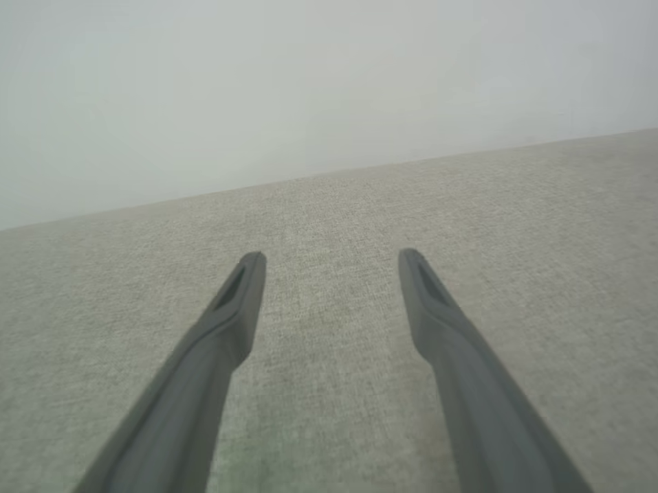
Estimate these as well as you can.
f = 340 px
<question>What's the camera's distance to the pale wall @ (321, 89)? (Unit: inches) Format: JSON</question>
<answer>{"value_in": 16.6}</answer>
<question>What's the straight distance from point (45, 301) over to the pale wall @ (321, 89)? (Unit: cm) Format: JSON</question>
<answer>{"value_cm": 35.9}</answer>
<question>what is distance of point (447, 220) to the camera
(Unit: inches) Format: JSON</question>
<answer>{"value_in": 8.4}</answer>
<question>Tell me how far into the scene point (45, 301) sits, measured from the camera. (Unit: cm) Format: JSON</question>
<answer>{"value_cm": 19.2}</answer>
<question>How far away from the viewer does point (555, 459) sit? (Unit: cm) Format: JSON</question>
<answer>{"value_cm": 5.1}</answer>
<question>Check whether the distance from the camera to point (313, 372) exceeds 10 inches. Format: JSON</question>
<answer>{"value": false}</answer>
